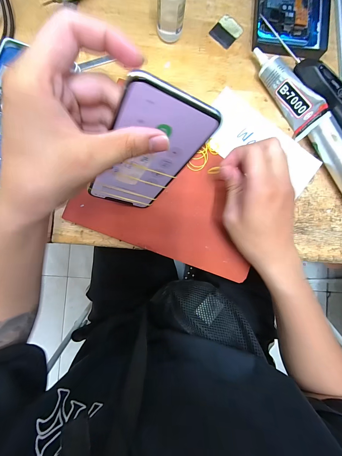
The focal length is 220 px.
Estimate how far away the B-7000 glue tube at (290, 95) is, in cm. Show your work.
Opposite edges: (256, 47), (307, 134)
True size across the view: about 13.2 cm
Apparent size = sqrt((307 - 256)^2 + (134 - 47)^2) = 101 px
Depth = focal length * true size / apparent size = 220 * 13.2 / 101 = 28.8 cm
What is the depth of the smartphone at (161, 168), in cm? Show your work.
Opposite edges: (176, 88), (136, 207)
True size across the view: about 11.9 cm
Apparent size = sqrt((176 - 136)^2 + (207 - 88)^2) = 126 px
Depth = focal length * true size / apparent size = 220 * 11.9 / 126 = 20.8 cm
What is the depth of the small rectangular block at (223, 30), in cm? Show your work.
Opposite edges: (236, 21), (216, 42)
True size across the view: about 4.0 cm
Apparent size = sqrt((236 - 216)^2 + (42 - 21)^2) = 29 px
Depth = focal length * true size / apparent size = 220 * 4.0 / 29 = 30.3 cm
